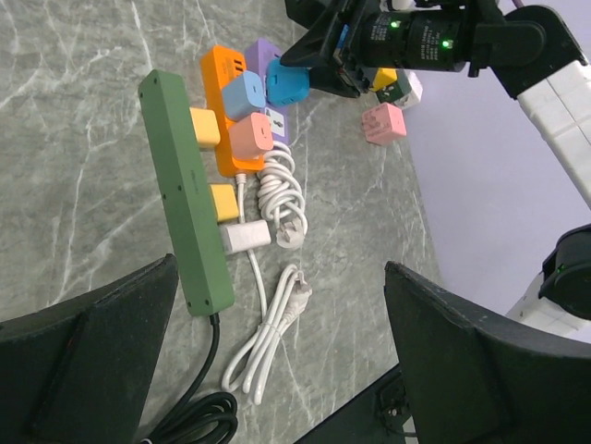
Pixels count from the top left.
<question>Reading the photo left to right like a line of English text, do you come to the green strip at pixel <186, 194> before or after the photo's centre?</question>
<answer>before</answer>
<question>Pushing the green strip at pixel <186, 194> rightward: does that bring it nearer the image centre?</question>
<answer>yes</answer>
